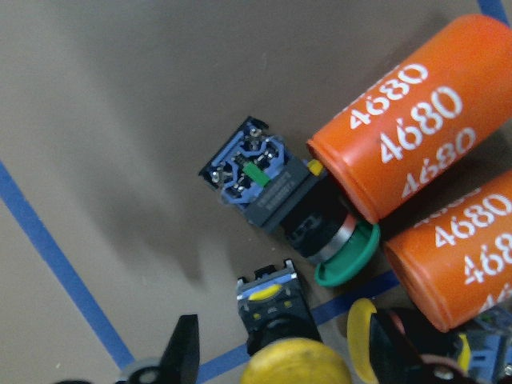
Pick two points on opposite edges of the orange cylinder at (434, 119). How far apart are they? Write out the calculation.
Actual size ≈ 4.3 cm
Edge pixels: (393, 69), (463, 155)
Size in pixels = √((463 − 393)² + (155 − 69)²) = 111 px
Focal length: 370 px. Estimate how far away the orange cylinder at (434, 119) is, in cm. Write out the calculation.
Depth = focal length × actual size / size in pixels = 370 × 4.3 / 111 = 14.3 cm
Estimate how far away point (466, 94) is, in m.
0.133
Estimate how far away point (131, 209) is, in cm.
18.1
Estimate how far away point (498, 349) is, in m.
0.167
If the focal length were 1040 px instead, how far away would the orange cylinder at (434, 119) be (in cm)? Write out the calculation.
Depth = focal length × actual size / size in pixels = 1040 × 4.3 / 111 = 40.3 cm
